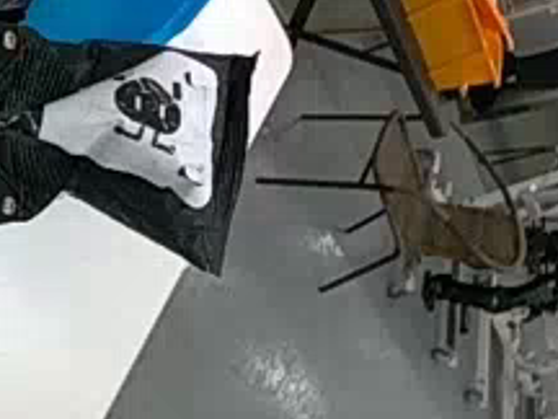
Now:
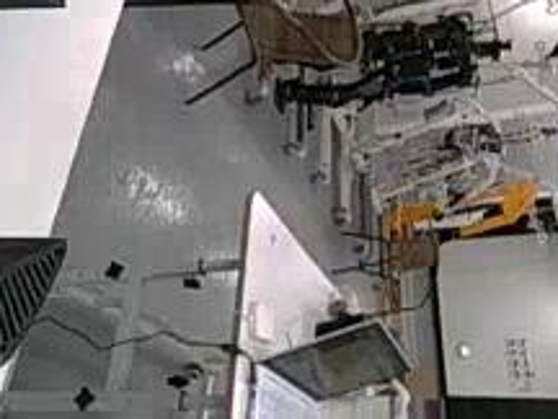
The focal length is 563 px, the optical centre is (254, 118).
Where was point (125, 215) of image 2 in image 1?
[236, 414]
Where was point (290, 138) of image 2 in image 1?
[439, 341]
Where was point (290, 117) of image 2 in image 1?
[440, 316]
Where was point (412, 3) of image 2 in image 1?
out of view
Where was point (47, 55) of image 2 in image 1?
[117, 254]
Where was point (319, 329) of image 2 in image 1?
out of view
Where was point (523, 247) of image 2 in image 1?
out of view
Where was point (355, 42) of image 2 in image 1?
[516, 243]
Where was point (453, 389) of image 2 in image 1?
out of view
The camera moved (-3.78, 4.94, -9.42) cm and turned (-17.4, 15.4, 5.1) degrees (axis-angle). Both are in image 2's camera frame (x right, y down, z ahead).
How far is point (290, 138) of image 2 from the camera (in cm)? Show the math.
Match in image 1: (439, 341)
Lens distortion: small
With the camera's turn undone = (439, 341) rotated by (17.4, -15.4, -5.1) degrees = (284, 144)
Disparity in x = 284 - 290 = -6 px, too small to triangulate
Depth ≈ 362.5 cm
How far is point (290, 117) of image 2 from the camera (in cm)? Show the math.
Match in image 1: (440, 316)
Lens distortion: small
With the camera's turn undone = (440, 316) rotated by (17.4, -15.4, -5.1) degrees = (284, 123)
Disparity in x = 284 - 290 = -6 px, too small to triangulate
Depth ≈ 373.7 cm
